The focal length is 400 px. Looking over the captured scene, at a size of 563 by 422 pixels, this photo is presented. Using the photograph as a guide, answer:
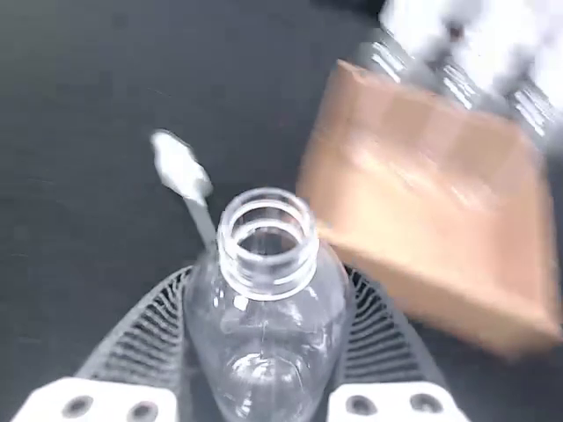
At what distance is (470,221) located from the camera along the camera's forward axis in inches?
12.05

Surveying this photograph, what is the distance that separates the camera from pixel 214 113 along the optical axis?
0.328 meters

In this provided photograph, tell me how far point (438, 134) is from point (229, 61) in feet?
0.621

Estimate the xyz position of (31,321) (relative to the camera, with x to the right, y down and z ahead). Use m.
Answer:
(-0.146, 0.068, 0.238)

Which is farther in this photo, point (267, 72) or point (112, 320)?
point (267, 72)

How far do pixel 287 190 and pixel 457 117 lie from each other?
0.474ft

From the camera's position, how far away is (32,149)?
0.967 ft

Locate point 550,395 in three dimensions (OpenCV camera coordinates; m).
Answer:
(0.172, 0.118, 0.248)

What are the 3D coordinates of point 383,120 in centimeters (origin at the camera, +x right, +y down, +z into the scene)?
(8.7, -7.1, 32.6)

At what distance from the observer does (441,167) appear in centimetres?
32.8

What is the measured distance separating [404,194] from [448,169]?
4.7 centimetres

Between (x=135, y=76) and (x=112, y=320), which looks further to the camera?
(x=135, y=76)

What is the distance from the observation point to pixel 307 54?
0.371m

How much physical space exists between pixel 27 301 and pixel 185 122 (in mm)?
166

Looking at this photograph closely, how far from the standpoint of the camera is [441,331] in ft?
0.859

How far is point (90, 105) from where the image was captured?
0.319 meters

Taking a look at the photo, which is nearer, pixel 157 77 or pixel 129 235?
pixel 129 235

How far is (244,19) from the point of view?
0.386 meters

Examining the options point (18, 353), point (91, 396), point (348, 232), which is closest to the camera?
point (91, 396)

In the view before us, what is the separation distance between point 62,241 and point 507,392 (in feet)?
0.980

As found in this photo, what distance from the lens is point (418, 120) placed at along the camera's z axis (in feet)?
1.050

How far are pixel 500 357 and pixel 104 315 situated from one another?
0.250m

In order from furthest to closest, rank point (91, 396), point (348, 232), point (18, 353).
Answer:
point (348, 232)
point (18, 353)
point (91, 396)
